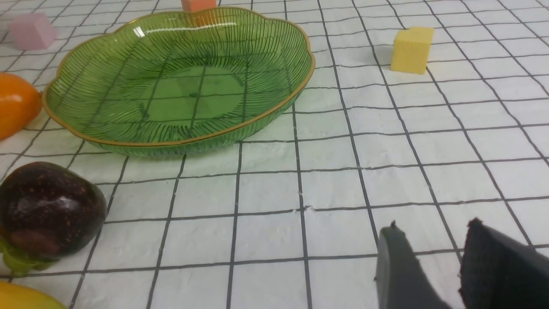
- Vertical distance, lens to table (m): 0.213
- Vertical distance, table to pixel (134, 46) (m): 0.023
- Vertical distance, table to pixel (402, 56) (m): 0.016
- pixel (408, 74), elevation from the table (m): 0.000
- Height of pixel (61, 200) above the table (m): 0.045
